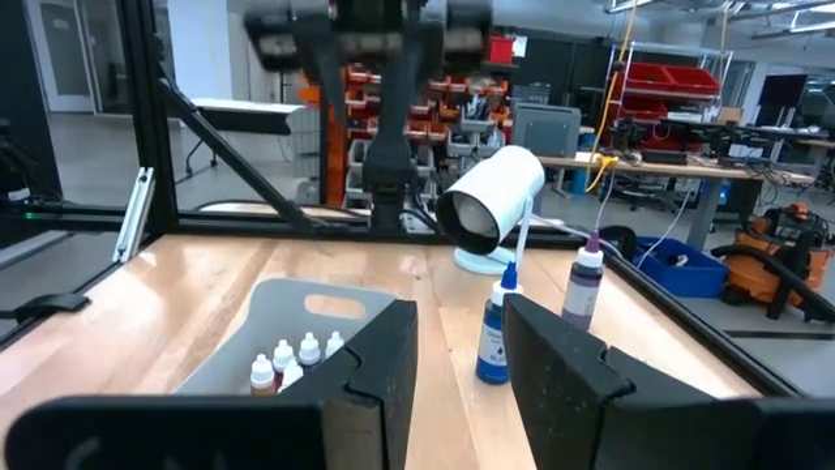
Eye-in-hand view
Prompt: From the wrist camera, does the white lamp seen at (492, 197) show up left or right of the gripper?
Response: Right, I think.

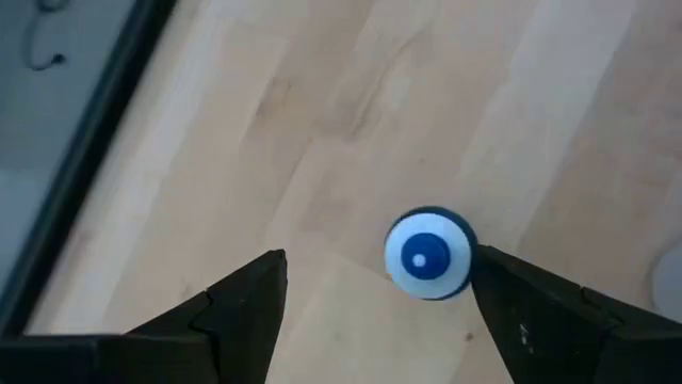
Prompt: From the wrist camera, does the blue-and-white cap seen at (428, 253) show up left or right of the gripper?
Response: Right, I think.

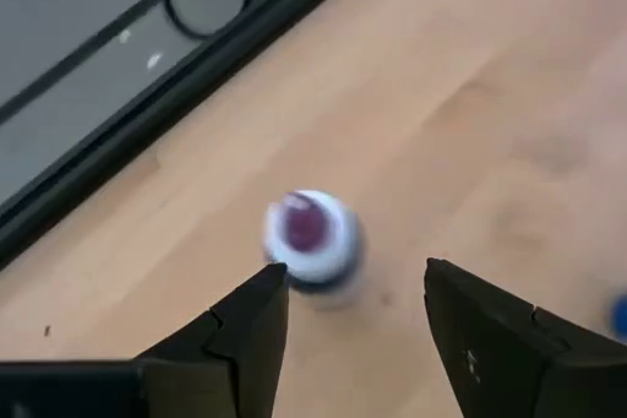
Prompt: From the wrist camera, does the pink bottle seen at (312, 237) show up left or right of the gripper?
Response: Left, I think.

